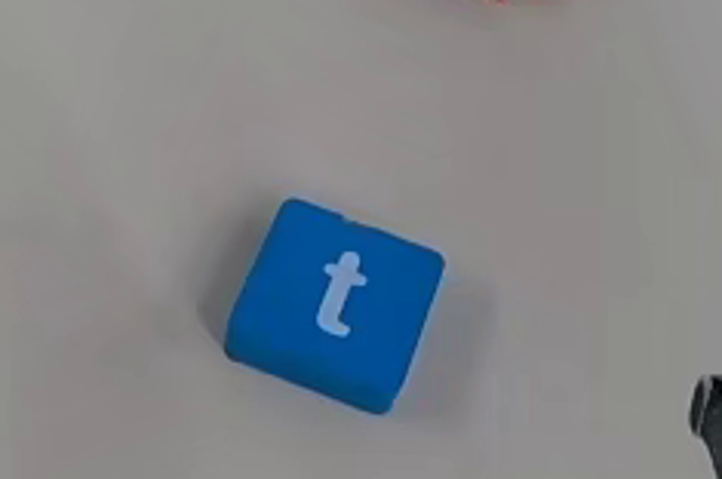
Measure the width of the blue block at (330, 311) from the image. 3.2 centimeters
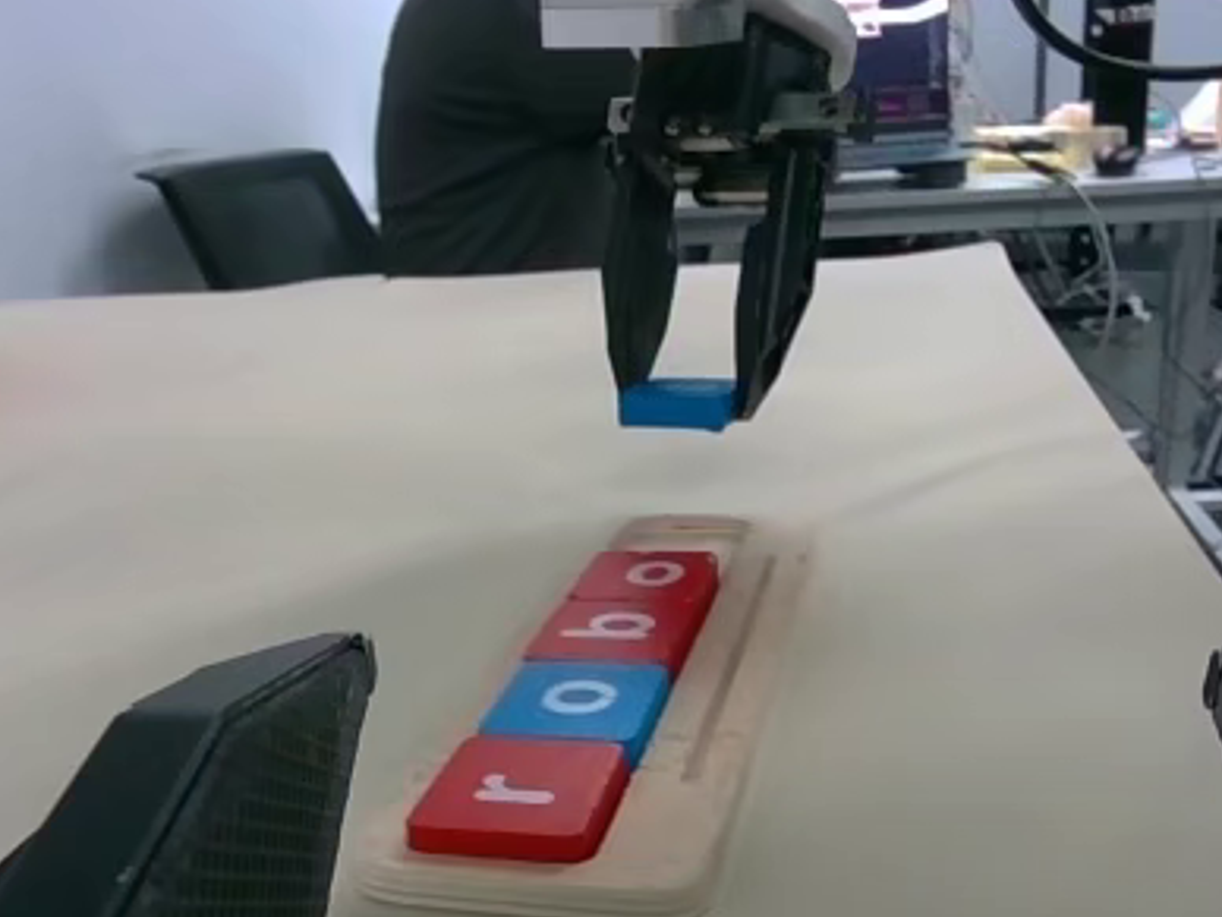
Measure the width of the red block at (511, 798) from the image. 3.1 centimeters
